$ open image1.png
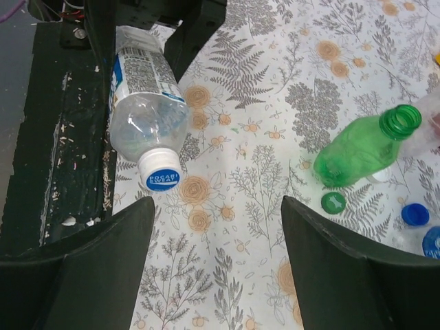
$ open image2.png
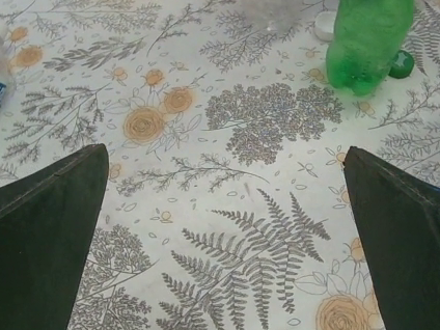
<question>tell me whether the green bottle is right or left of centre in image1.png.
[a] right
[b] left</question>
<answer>[a] right</answer>
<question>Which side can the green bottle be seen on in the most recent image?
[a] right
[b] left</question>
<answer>[a] right</answer>
